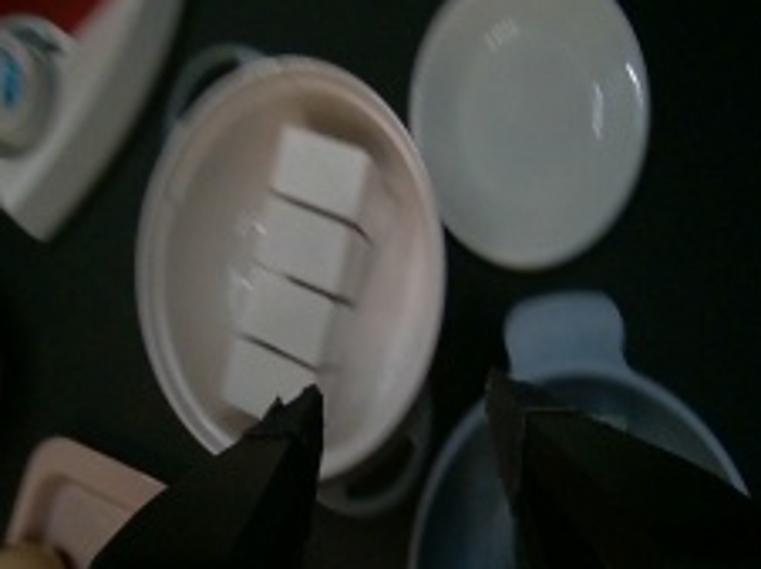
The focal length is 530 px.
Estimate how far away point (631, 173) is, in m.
0.238
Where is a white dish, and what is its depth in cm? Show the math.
Pixel: (530, 99)
Opposite edges: (412, 112), (648, 112)
Span in the image = 648 - 412 = 236 px
Actual span ≈ 10.7 cm
Distance = focal length * actual span / span in the image = 530 * 10.7 / 236 = 24.0 cm
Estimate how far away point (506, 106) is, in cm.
24.9
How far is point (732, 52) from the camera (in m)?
0.236
